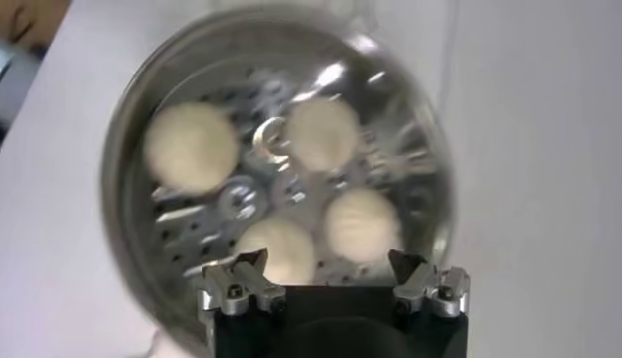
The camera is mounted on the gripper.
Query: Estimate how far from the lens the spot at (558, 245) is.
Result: That's 61 cm.
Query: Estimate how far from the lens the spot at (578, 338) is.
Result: That's 60 cm.
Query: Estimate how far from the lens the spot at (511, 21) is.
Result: That's 60 cm.
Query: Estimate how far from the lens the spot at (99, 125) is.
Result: That's 38 cm.
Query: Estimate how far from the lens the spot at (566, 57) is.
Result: That's 66 cm.
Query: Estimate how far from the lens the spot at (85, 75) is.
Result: That's 37 cm.
